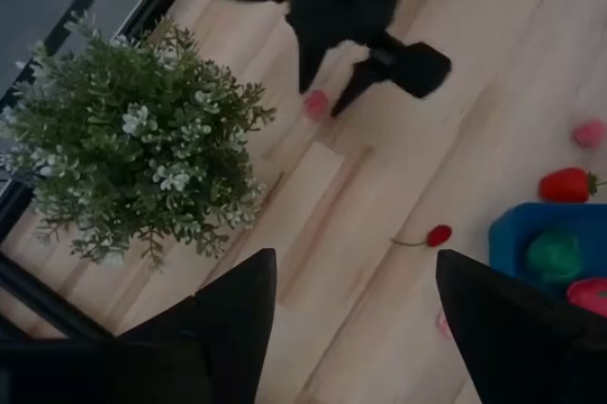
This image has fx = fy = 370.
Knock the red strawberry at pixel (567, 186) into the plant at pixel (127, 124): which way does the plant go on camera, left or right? left
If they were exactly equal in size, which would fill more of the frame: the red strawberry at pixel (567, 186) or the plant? the plant
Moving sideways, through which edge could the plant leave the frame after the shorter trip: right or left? left
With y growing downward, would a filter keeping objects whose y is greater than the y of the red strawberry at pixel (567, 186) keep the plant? no
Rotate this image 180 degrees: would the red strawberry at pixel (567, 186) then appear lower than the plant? no
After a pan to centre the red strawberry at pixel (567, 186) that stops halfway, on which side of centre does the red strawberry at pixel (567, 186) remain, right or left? right
